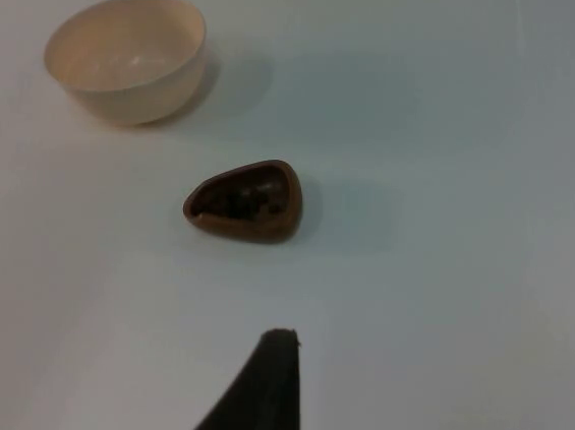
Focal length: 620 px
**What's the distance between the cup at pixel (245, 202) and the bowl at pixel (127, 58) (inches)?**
Just about 9.3 inches.

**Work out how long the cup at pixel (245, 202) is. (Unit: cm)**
I'd say 9.4 centimetres.

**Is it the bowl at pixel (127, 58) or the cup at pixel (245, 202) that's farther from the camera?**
The bowl is the farther one.

